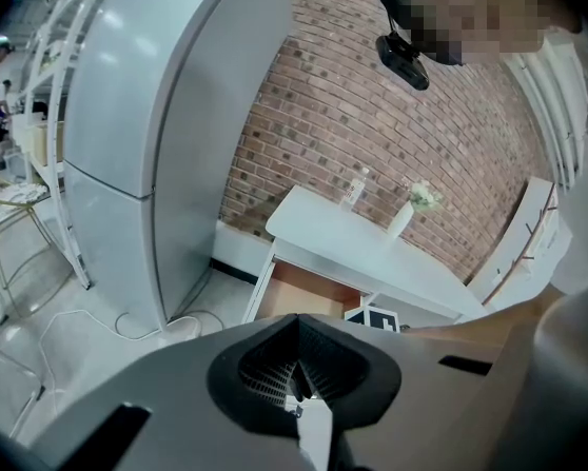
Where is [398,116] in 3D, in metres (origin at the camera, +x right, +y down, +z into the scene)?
(0.532, -0.607, 0.610)

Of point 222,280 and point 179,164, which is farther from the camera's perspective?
point 222,280

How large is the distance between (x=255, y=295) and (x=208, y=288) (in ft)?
2.32

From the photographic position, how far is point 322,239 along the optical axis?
1.139 feet

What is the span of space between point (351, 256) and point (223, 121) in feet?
1.98

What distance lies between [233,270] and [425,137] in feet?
4.63

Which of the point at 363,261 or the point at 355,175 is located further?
the point at 355,175

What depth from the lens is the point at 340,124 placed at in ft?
2.18

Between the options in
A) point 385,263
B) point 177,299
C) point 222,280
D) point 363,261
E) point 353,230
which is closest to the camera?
point 363,261

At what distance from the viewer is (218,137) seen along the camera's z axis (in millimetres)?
493

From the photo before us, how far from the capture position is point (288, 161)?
76.3 centimetres

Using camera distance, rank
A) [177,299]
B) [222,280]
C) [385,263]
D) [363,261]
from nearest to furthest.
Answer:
[363,261] → [385,263] → [177,299] → [222,280]

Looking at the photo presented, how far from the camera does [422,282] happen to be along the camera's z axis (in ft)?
1.32

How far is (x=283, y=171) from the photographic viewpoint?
0.79 metres

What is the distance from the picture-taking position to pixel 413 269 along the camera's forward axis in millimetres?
476

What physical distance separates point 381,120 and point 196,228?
3.351 ft

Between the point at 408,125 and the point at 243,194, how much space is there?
0.96 metres

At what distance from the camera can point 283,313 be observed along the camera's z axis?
16.74 inches

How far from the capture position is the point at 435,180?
72.6cm

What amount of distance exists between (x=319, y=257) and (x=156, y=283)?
21.83 inches

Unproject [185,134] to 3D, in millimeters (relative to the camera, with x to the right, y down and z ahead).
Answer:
(-280, -264, 326)

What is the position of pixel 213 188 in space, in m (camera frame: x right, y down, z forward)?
(-0.360, -0.213, 0.653)
